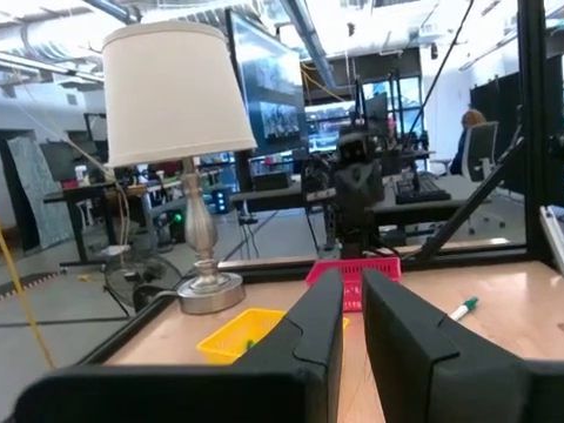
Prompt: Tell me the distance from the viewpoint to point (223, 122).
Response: 64.2 cm.

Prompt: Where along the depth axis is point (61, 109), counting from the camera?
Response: 537.1 cm.

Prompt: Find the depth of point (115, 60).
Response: 62.1 cm.

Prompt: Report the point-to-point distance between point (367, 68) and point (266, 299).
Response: 495.4 cm.

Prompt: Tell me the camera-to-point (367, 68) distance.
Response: 506.5 cm.

